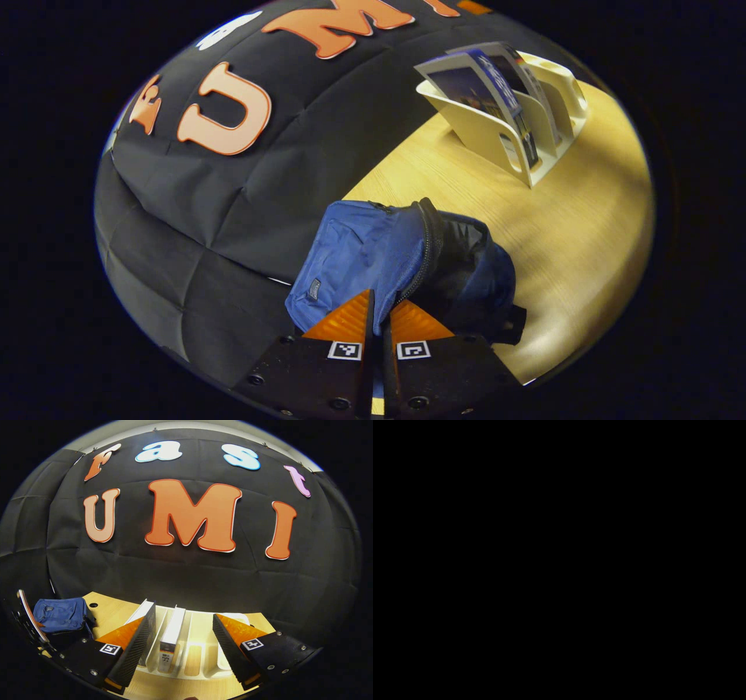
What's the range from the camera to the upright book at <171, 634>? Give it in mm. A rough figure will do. About 188mm
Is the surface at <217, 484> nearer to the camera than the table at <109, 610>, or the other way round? The surface at <217, 484>
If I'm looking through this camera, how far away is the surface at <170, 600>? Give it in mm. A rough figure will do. About 582mm
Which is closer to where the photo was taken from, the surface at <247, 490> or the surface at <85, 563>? The surface at <247, 490>
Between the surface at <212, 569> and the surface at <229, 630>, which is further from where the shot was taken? The surface at <212, 569>
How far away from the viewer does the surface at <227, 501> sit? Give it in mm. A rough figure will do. About 400mm
